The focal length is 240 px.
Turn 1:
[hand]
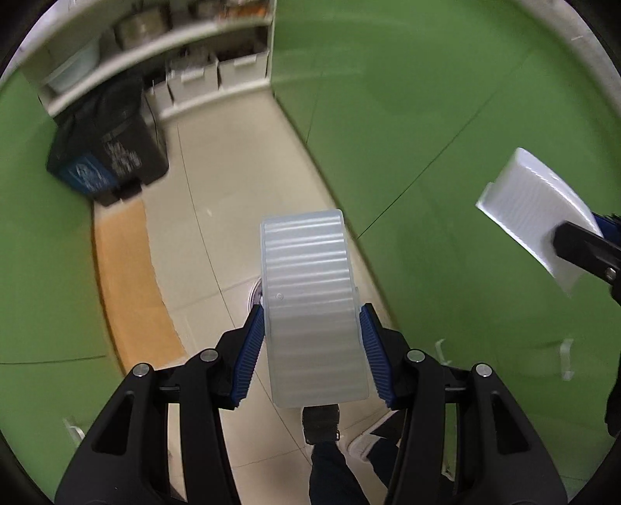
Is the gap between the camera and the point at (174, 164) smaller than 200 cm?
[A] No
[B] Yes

[B]

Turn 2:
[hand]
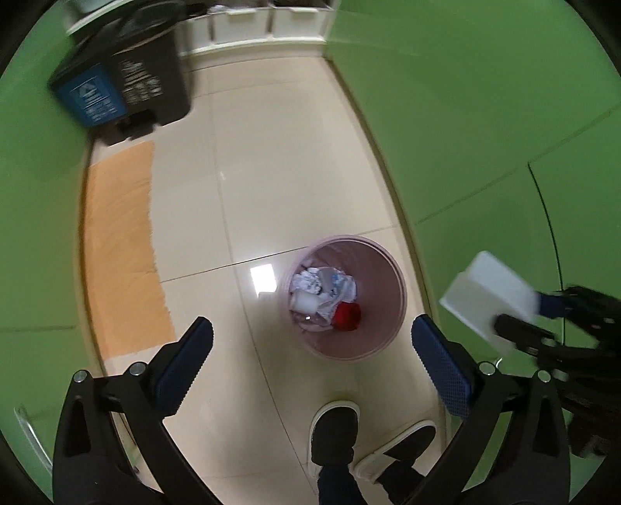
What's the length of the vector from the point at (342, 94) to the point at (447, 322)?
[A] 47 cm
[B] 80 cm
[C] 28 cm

[B]

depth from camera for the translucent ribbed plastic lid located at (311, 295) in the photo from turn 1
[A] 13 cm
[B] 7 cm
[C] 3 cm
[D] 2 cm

[A]

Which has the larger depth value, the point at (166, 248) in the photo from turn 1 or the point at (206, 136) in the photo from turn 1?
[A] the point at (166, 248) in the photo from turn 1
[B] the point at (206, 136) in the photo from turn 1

[B]

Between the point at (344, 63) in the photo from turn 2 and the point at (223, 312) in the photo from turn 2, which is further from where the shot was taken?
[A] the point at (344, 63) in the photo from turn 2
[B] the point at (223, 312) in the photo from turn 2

[A]

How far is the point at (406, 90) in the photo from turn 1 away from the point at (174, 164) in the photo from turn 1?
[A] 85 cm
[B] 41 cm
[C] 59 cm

[A]

